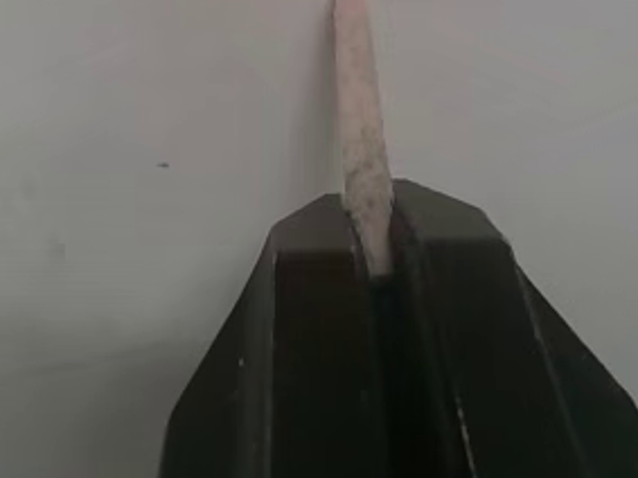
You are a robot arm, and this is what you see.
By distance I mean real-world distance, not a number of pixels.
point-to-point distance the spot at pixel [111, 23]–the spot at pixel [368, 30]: 0.03 m
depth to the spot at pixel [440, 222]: 0.09 m
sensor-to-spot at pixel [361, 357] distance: 0.07 m
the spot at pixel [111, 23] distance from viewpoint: 0.11 m
